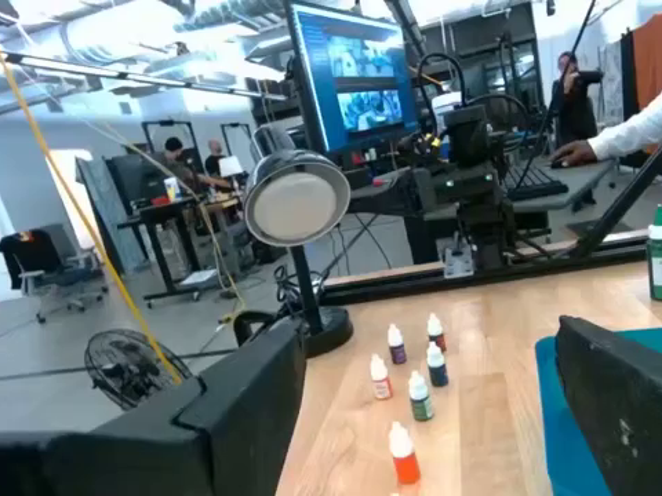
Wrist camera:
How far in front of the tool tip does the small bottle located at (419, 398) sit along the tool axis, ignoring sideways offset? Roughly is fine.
25 centimetres
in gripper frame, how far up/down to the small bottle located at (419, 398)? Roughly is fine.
down by 22 centimetres
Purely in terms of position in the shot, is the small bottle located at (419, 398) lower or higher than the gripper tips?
lower
